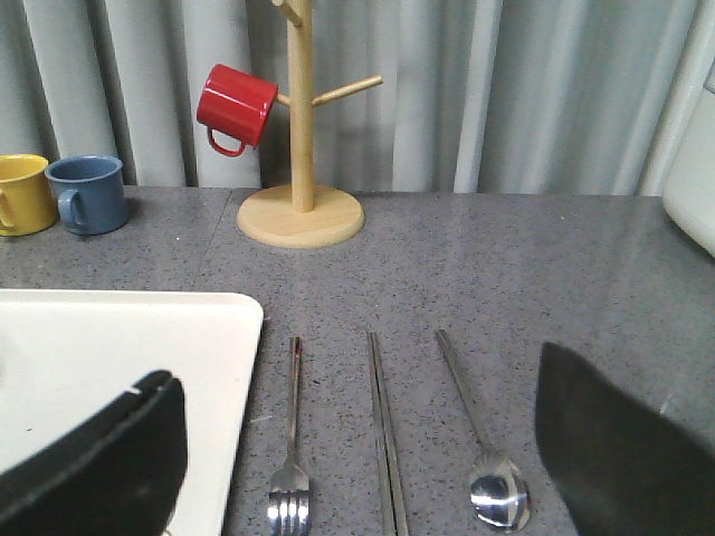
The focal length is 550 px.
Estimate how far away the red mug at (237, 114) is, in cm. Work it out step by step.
Actual size: about 6.9 cm
Edge pixels: (200, 100), (263, 124)
Size in pixels = sqrt((263 - 200)^2 + (124 - 100)^2) = 67 px
Distance = focal length * actual size / size in pixels = 550 * 6.9 / 67 = 56.6 cm
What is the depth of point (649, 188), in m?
0.75
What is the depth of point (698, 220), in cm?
59.0
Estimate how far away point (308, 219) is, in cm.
63.0
